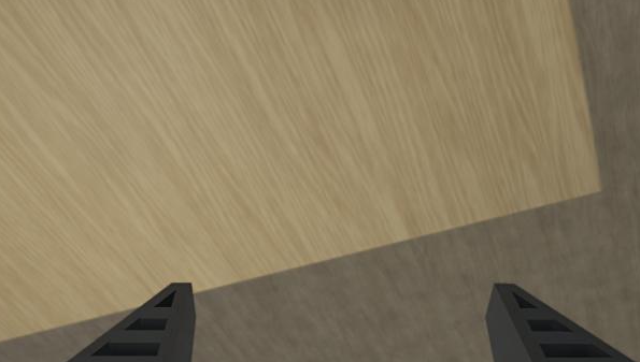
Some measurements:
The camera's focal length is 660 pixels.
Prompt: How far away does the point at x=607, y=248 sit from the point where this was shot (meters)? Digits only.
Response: 1.88

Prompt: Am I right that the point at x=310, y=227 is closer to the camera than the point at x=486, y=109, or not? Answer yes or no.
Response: No.

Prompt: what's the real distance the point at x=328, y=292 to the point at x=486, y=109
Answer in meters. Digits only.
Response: 1.50

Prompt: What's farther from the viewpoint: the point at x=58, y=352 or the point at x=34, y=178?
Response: point at x=58, y=352

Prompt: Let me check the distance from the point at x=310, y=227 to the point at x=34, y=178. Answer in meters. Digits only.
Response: 0.27

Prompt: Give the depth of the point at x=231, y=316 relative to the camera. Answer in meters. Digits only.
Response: 2.10

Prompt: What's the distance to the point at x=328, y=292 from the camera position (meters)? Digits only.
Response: 2.02

